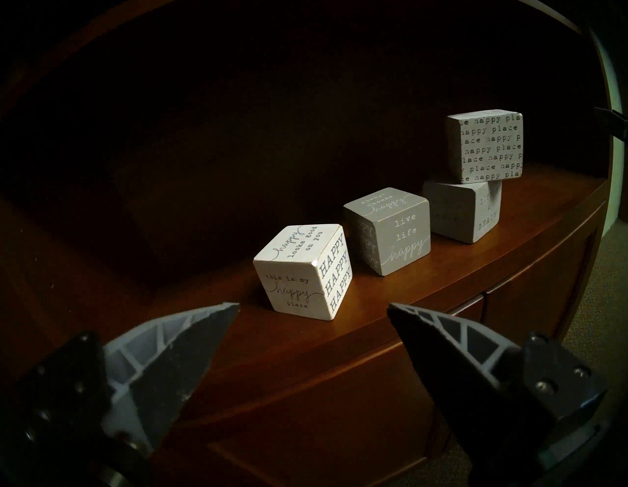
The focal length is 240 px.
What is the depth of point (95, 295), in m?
0.251
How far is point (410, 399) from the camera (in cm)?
32.9
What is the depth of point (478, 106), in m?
0.479
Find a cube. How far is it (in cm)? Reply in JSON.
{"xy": [304, 266], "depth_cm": 22.3}
